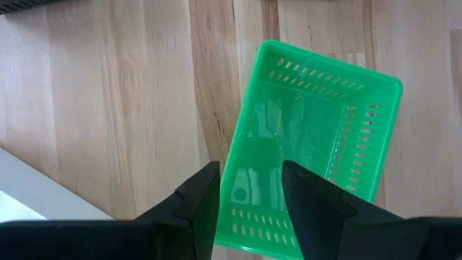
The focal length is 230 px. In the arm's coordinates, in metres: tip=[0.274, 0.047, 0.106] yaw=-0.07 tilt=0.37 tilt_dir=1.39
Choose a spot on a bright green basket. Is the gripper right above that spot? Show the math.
Bright green basket: pixel (320, 109)
Where the gripper would land: (238, 154)
Offset right in the image ≈ 0.081 m
Offset up in the image ≈ 0.044 m
Image right, in the arm's axes = (cos(yaw), sin(yaw)) = (cos(-0.07), sin(-0.07)) = (0.998, -0.070)
Image up, in the arm's axes = (-sin(yaw), cos(yaw)) = (0.070, 0.998)
Move = offset right * image right + offset up * image up = 0.081 * (0.998, -0.070) + 0.044 * (0.070, 0.998) = (0.084, 0.038) m
Target = tip + move = (0.274, 0.047) + (0.084, 0.038) = (0.358, 0.085) m
Length of the move = sqrt(0.084^2 + 0.038^2) = 0.092 m
Lined up (within 0.02 m)? 0.092 >= 0.02, so no
